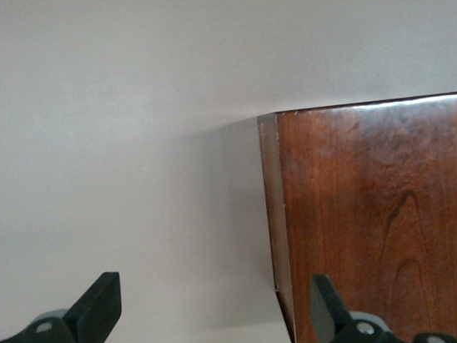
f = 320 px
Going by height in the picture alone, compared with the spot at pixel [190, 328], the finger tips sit higher.
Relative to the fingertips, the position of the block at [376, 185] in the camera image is higher.
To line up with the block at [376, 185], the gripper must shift right.
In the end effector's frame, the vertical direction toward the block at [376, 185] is up.
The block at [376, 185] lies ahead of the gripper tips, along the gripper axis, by 23.5 centimeters.
